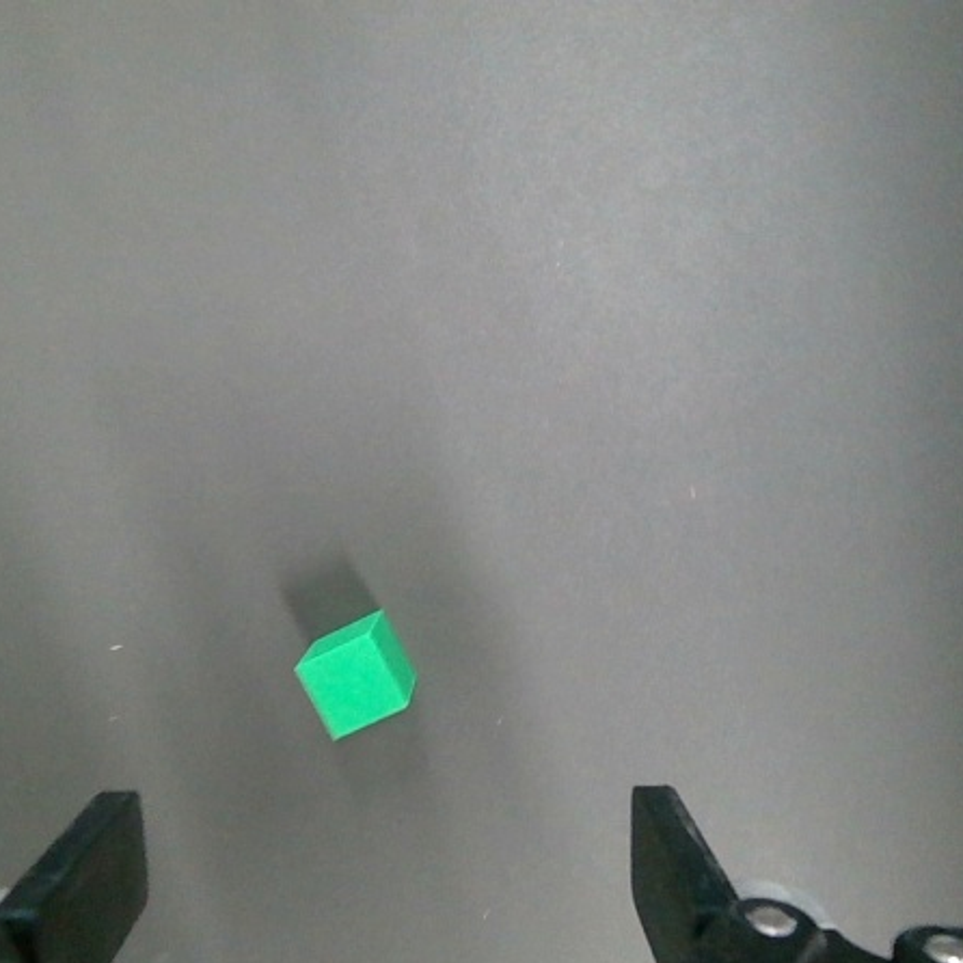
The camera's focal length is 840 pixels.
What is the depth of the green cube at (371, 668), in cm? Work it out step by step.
True size ≈ 4.3 cm
Endpoints: (312, 699), (405, 652)
Size in pixels = sqrt((405 - 312)^2 + (699 - 652)^2) = 104 px
Distance = focal length * true size / size in pixels = 840 * 4.3 / 104 = 34.7 cm
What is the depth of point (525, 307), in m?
0.341
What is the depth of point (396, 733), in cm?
37.7
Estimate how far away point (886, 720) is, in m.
0.359
